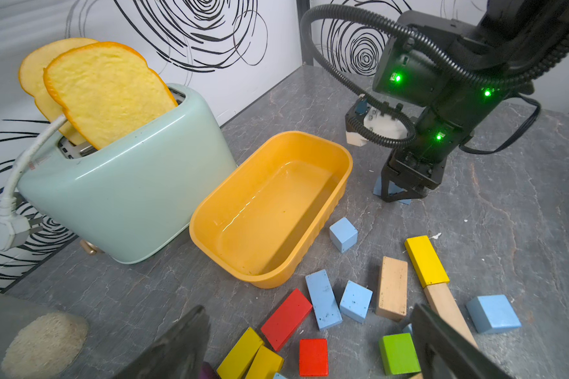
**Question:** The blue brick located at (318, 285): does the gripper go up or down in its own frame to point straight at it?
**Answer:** down

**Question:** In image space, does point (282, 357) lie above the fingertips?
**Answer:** no

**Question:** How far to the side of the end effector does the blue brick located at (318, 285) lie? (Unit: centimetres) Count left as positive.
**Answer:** -1.2

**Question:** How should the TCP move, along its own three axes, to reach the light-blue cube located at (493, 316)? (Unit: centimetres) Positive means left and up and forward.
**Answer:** -19.5, -13.1, +8.4

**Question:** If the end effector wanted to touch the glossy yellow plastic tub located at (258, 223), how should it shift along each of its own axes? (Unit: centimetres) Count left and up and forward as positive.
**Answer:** +8.4, -12.5, +23.2

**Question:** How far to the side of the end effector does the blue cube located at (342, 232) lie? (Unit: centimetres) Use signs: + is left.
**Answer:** -4.6

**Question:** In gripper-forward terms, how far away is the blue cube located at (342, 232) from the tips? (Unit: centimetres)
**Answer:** 18.3

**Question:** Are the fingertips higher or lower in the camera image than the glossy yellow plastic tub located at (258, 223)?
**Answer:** lower

